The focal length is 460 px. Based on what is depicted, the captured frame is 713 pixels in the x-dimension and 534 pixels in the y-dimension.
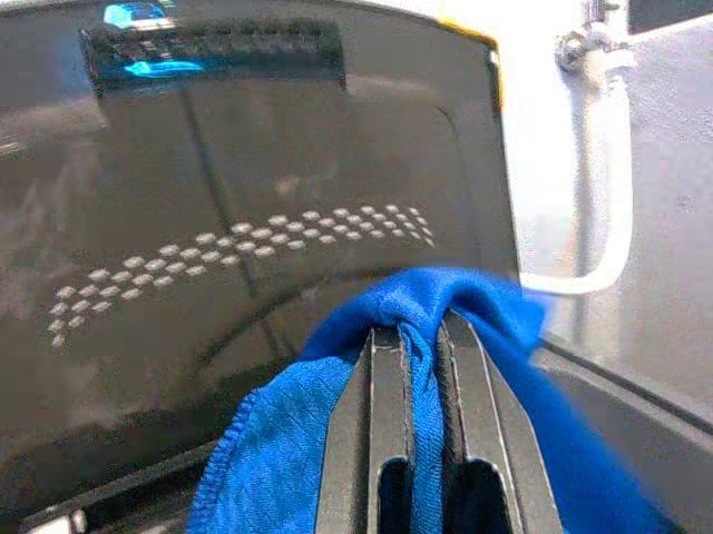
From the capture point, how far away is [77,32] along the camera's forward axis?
252mm

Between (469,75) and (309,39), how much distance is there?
0.13 meters

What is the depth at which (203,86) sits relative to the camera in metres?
0.28

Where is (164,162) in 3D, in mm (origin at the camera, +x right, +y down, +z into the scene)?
(-121, -64, 279)

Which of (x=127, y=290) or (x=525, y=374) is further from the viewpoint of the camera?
(x=127, y=290)

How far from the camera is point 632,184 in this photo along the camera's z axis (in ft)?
2.24

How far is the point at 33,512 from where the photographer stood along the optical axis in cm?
29.8

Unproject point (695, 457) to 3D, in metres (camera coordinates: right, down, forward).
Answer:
(0.211, 0.121, 0.284)

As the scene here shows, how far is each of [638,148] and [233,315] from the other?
64.2 centimetres

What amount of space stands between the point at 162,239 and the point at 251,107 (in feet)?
0.33

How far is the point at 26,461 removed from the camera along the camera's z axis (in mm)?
288

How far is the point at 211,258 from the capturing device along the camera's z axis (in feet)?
0.99

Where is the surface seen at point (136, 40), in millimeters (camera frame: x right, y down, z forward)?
(-130, -131, 263)

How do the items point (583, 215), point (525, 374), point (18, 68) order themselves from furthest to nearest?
1. point (583, 215)
2. point (18, 68)
3. point (525, 374)

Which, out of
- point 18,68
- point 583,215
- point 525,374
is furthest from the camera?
point 583,215

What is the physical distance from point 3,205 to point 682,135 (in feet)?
2.44

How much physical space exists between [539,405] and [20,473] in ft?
1.09

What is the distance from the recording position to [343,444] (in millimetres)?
70

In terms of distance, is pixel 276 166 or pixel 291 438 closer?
pixel 291 438

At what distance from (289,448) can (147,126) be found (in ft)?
0.77

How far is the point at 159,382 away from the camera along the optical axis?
30.7cm

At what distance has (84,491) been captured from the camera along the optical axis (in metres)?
0.31
